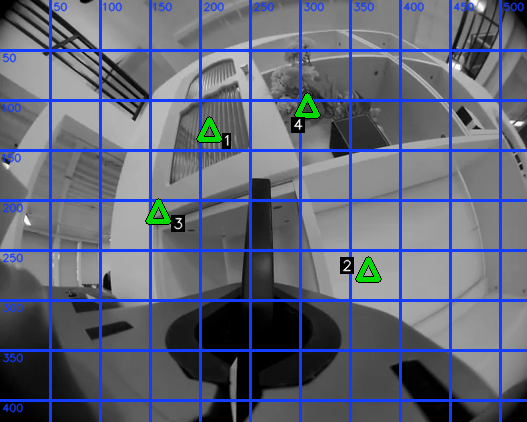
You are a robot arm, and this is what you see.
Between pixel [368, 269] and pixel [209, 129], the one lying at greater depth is pixel [368, 269].
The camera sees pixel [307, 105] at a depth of 0.24 m.
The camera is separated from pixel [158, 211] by 0.24 m.
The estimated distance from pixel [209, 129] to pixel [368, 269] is 0.53 m.
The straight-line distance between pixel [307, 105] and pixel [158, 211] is 0.36 m.
